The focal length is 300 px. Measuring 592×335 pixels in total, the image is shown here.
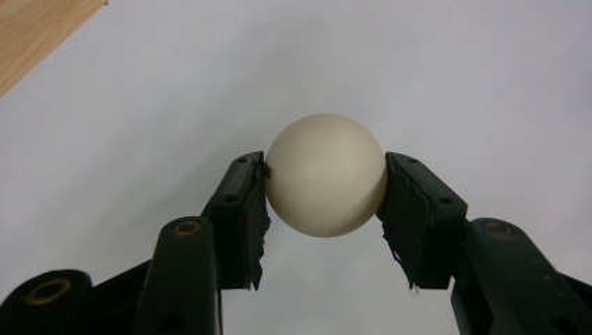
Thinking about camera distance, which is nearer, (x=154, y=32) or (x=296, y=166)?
(x=296, y=166)

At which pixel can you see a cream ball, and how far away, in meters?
[326,175], 0.077 meters

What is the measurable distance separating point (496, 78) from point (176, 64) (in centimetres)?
22.6

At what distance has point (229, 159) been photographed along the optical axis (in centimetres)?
20.5

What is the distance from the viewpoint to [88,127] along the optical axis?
8.13 inches

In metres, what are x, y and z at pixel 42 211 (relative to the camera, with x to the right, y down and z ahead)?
(-0.168, 0.029, 0.199)

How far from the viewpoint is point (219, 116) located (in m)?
0.21

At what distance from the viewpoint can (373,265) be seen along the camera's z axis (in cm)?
19.6

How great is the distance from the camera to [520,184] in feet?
0.67

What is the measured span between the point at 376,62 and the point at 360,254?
0.438ft

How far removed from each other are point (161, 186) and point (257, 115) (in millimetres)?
80

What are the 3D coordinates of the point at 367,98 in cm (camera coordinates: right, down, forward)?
(5.0, -4.8, 21.1)

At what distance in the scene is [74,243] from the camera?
0.644 feet

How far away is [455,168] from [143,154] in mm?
212

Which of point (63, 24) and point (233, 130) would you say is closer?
point (233, 130)

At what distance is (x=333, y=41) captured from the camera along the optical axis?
21.6 cm

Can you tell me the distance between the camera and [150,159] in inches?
8.03

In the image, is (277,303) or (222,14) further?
(222,14)
